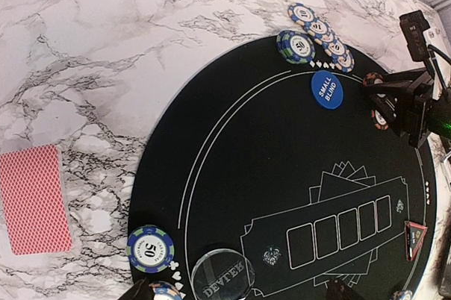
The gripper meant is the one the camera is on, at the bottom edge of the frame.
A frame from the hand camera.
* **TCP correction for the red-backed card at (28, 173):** Left by 0.176 meters; up by 0.013 meters
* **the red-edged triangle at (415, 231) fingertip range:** 0.370 meters
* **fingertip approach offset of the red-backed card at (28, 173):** 0.081 meters
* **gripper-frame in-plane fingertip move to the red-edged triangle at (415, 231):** Right by 0.283 meters; down by 0.146 meters
